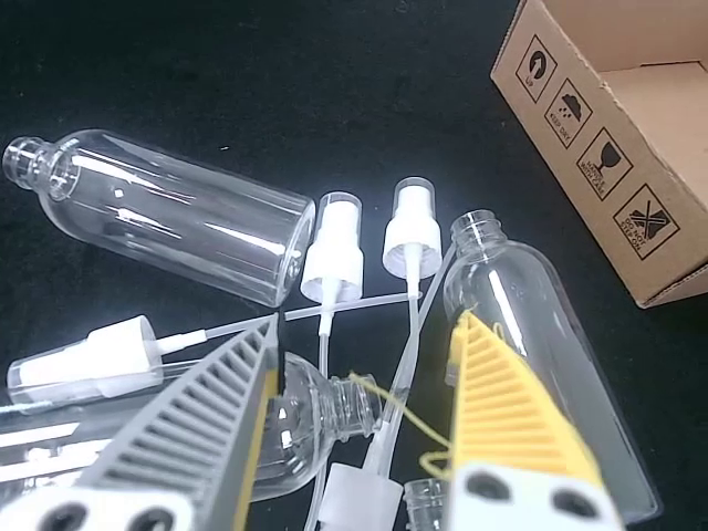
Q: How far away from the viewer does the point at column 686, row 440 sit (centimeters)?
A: 18.9 cm or so.
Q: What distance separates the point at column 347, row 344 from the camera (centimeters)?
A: 19.6 cm, roughly.
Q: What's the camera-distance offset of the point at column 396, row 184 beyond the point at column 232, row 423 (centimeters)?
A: Estimated 15.5 cm.
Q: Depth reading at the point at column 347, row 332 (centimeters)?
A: Approximately 19.9 cm.
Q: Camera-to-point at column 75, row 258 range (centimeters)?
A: The point at column 75, row 258 sits about 20.5 cm away.
